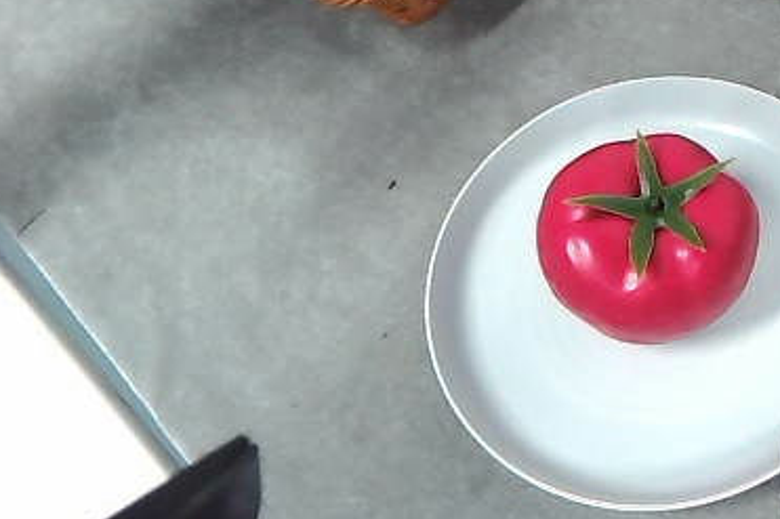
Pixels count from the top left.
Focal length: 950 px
gripper tip distance to the tomato (cm) ... 21.3
hand lateral shift for the plate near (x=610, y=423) (cm) ... 3.4 right
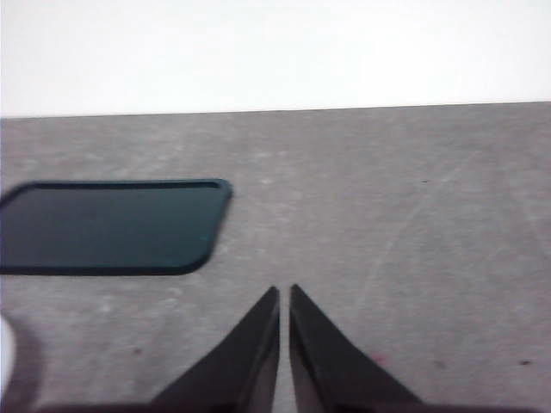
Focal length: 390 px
gripper tip distance to the black tray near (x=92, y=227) (cm) ... 32.6
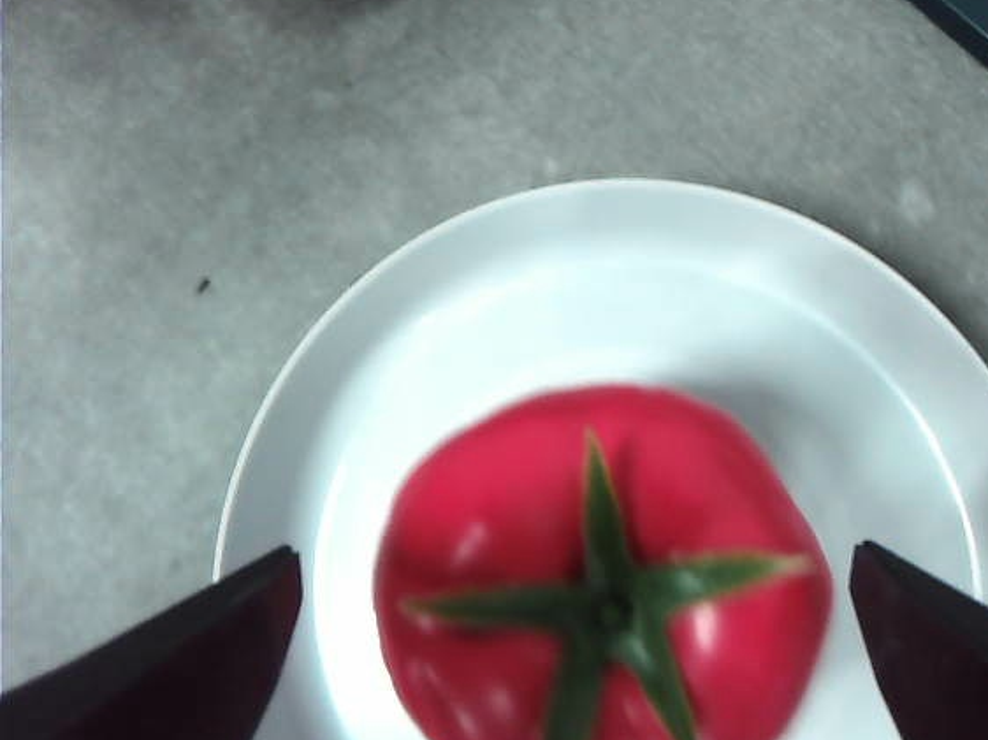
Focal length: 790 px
gripper tip distance to the plate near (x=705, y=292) (cm) ... 8.9
